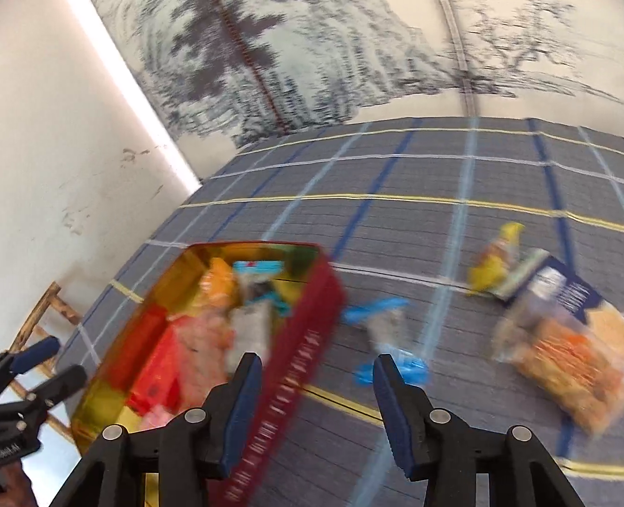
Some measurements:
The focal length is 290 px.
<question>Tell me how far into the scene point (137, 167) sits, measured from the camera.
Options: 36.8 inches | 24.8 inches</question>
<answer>36.8 inches</answer>
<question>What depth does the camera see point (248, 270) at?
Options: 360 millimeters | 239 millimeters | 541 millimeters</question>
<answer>239 millimeters</answer>
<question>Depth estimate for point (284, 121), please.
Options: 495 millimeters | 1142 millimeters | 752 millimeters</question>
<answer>752 millimeters</answer>
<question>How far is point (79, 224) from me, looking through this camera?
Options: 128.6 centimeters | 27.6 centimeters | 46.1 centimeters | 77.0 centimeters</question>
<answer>77.0 centimeters</answer>
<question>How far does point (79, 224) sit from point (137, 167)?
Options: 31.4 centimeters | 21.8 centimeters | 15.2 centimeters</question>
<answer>31.4 centimeters</answer>
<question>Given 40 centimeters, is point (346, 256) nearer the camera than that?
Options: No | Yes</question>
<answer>Yes</answer>
